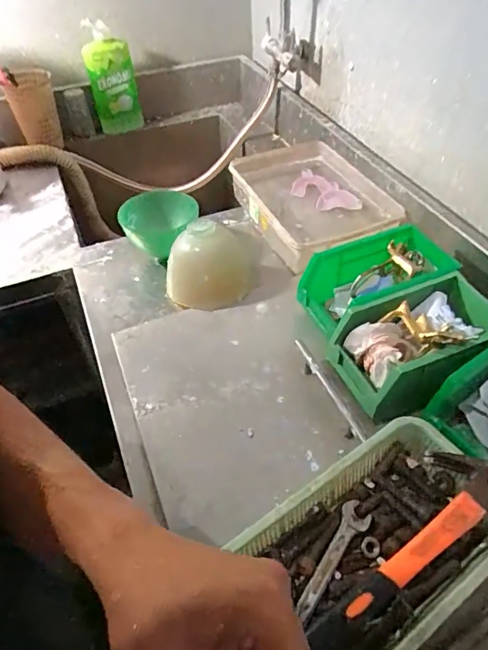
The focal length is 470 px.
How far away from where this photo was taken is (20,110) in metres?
0.962

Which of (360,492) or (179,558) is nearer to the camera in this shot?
(179,558)

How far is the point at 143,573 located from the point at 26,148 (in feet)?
3.251

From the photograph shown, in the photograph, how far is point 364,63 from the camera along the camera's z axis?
732 mm

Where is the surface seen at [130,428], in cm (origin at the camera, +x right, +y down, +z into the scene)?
(-13.3, 12.1, 54.7)

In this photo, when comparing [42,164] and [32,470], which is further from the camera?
[42,164]

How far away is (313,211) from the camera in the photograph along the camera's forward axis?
771 millimetres

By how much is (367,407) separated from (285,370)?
0.357ft

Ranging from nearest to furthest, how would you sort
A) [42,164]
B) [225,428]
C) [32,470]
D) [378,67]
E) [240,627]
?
[240,627]
[32,470]
[225,428]
[378,67]
[42,164]

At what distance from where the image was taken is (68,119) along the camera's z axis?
106.0 cm

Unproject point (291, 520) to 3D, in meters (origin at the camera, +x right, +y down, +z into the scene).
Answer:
(0.042, 0.175, 0.419)

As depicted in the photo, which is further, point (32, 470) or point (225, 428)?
point (225, 428)

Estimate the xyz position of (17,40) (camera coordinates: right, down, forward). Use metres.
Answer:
(-0.471, -0.591, 0.976)

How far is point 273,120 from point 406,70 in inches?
15.46

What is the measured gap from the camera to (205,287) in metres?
0.635

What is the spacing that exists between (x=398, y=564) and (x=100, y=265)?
0.597m

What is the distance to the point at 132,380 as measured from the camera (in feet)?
1.882

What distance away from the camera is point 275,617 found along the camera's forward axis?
8.68 inches

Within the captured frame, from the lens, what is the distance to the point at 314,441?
0.502m

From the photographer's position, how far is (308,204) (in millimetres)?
789

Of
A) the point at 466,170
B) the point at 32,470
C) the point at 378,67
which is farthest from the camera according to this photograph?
the point at 378,67

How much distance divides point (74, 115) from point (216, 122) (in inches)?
12.70

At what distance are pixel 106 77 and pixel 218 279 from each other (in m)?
0.645
